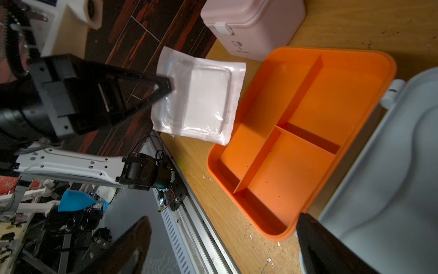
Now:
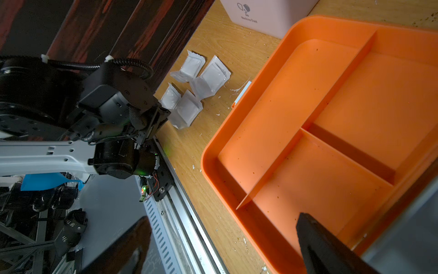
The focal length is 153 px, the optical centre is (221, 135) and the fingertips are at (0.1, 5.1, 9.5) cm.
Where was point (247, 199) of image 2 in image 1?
[242, 185]
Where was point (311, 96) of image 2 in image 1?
[284, 102]
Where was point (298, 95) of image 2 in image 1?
[276, 103]
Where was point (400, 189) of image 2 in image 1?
[338, 156]
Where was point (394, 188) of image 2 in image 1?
[335, 156]
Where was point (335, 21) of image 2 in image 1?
[295, 49]
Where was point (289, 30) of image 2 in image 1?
[265, 58]
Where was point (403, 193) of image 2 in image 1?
[340, 159]
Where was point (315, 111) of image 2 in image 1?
[285, 113]
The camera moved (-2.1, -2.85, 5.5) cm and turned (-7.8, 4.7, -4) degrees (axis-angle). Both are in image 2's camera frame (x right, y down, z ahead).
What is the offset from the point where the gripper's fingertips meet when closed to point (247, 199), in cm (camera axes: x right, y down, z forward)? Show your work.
Match in image 1: (242, 185)
Lens distortion: small
With the camera's turn undone = (242, 185) rotated by (7.8, -4.7, 4) degrees = (226, 163)
Disparity in y = 163 - 199 = -36 px
Pixels from centre = 163 - 135 = 28 px
Depth = (focal length * move down - pixels from centre * move ahead) / disparity = (153 * (-2.85) - 28 * 5.5) / (-36) = (-436.05 - 154) / (-36) = -590.05 / (-36) = 16.4 cm
Right of the camera ~ 2.8 cm
Down from the camera ~ 6.4 cm
From the fingertips = (right, down, depth) - fingertips = (2.8, 6.4, 16.4) - (0.1, 5.1, 9.5) = (2.7, 1.3, 6.9) cm
Would the fingertips close on that exact spot? no
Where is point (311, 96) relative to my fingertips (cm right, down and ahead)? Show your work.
Match in image 1: (284, 102)
Lens distortion: small
With the camera's turn undone = (284, 102) rotated by (7.8, -4.7, 4) degrees = (275, 85)
Disparity in x = 275 - 311 = -36 px
Pixels from centre = 275 - 221 = 54 px
Depth = (focal length * move right - pixels from centre * move ahead) / disparity = (153 * (-2.1) - 54 * 5.5) / (-36) = (-321.3 - 297) / (-36) = -618.3 / (-36) = 17.2 cm
Right of the camera ~ 10.0 cm
Down from the camera ~ -4.1 cm
From the fingertips = (right, down, depth) - fingertips = (10.0, -4.1, 17.2) - (0.1, 5.1, 9.5) = (9.9, -9.2, 7.7) cm
Would the fingertips close on that exact spot? no
